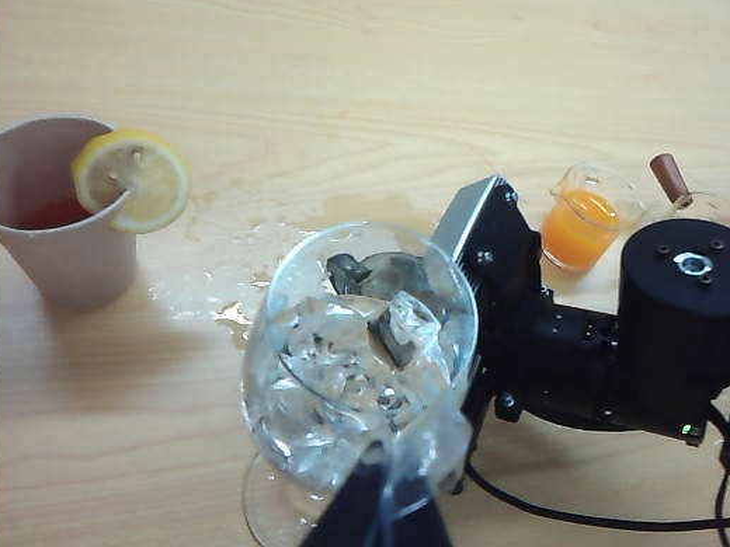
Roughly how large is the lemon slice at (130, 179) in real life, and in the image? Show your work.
Physical size ≈ 5.1 cm
Edges: (130, 129), (130, 233)
Size in the image = 233 − 129 = 104 px
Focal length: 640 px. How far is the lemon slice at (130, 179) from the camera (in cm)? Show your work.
Depth = focal length × physical size / size in the image = 640 × 5.1 / 104 = 31.4 cm
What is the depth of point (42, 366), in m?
0.34
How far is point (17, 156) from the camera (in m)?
0.33
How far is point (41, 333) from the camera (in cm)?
35.2
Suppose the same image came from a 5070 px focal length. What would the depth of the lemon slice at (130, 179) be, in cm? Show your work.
Depth = focal length × physical size / size in the image = 5070 × 5.1 / 104 = 248.6 cm
